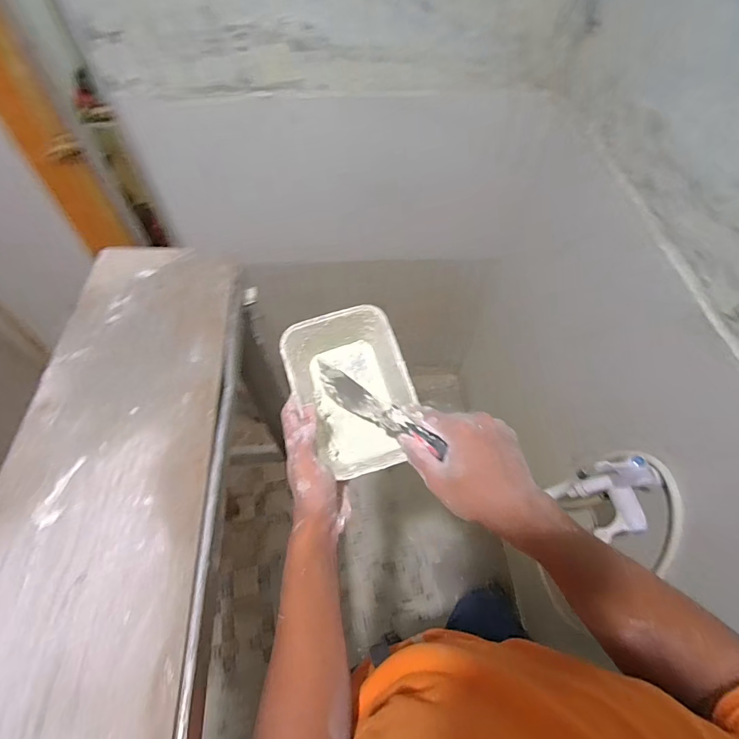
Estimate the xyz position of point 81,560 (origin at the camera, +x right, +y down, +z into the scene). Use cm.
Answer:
(-25.9, 17.4, 36.0)

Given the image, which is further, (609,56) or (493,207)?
(493,207)

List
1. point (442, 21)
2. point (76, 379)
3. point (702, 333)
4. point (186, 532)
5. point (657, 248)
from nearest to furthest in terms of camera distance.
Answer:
1. point (186, 532)
2. point (76, 379)
3. point (702, 333)
4. point (657, 248)
5. point (442, 21)

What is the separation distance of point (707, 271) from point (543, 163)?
510mm

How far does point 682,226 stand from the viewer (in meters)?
0.617

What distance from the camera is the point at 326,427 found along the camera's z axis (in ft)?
1.564

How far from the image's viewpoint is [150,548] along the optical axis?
1.224 feet

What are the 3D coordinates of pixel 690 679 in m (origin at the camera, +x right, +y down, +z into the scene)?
(0.257, 0.249, 0.308)

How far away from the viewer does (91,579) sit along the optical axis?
1.155ft

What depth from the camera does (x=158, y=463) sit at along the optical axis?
42.6 cm

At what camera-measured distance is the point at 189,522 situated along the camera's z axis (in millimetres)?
387

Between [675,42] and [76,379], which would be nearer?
[76,379]

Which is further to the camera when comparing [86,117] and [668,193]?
[86,117]

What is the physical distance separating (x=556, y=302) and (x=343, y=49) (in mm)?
692

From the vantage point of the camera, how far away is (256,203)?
3.556 ft

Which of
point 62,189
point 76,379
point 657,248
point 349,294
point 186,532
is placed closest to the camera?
point 186,532

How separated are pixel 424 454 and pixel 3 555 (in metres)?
0.388

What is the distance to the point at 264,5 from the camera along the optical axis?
2.660ft

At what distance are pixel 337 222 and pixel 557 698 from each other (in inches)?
43.46

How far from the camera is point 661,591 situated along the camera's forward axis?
333 mm

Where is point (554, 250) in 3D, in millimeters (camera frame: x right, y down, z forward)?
(412, -260, 916)

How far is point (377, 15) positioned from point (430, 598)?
1.528m

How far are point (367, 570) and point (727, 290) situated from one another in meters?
1.227
